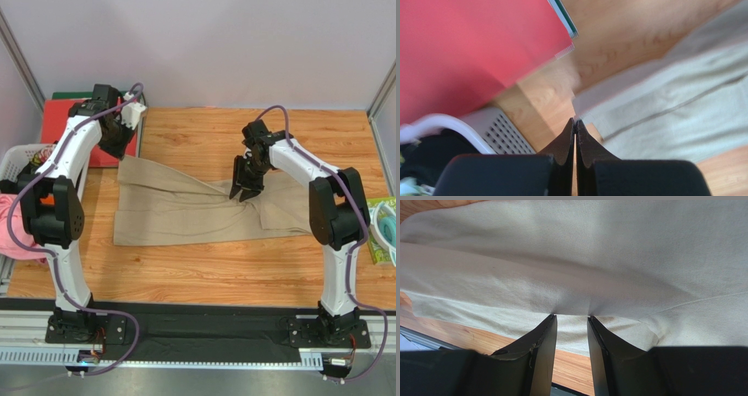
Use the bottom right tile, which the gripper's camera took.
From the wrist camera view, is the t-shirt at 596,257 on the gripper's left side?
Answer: No
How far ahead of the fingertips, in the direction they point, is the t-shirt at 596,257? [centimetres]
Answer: Something like 3.5 centimetres.
